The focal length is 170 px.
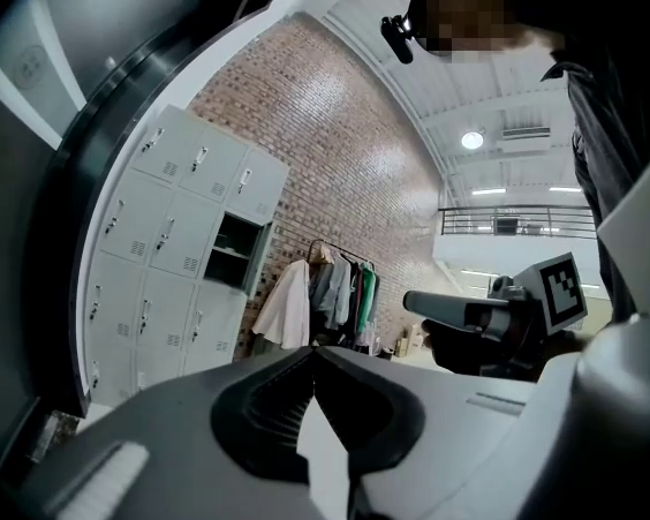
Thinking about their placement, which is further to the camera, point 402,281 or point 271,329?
point 402,281

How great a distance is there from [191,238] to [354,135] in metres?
2.402

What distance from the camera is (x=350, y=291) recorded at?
5.179ft

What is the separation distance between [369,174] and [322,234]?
1.281m

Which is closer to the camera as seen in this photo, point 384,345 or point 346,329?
point 346,329

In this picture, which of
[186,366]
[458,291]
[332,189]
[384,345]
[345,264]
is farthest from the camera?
[458,291]

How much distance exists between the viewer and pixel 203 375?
6.0 cm

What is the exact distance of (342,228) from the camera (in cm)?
210.3

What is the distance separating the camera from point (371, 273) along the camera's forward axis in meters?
1.849

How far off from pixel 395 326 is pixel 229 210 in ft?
11.814

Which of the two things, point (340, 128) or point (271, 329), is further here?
point (340, 128)

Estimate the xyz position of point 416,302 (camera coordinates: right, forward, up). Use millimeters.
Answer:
(96, 169, -44)

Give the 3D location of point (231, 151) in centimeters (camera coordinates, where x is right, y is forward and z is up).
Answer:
(-55.1, 86.2, 65.5)

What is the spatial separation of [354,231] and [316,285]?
0.961m

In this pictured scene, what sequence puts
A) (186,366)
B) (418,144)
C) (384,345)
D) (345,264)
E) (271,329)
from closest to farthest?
(186,366) < (271,329) < (345,264) < (384,345) < (418,144)

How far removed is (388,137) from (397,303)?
3.138 m

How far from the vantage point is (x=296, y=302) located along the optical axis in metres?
1.326

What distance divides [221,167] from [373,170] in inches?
88.82

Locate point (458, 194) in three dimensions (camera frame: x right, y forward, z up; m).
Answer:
(5.107, 5.625, 2.522)

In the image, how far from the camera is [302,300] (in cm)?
136.5

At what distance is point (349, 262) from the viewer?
161.5 centimetres

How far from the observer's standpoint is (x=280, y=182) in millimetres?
1098

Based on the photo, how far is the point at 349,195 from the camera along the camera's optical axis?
7.028ft
